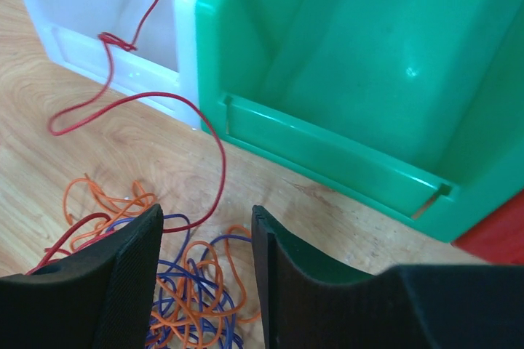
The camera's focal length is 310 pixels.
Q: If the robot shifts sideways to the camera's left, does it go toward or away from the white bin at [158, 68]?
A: Toward
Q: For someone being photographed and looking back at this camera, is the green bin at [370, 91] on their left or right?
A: Left
